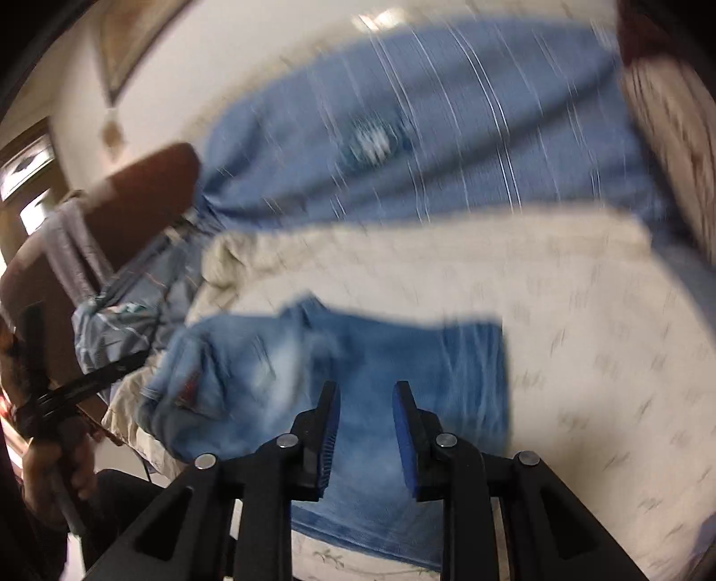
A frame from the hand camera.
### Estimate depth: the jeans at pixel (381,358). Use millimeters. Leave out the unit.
227

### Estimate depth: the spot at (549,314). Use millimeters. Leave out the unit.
214

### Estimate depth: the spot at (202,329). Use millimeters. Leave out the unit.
325

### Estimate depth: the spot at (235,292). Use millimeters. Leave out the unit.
500

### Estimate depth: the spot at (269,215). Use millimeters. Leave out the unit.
572

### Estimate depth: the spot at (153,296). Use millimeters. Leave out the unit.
458

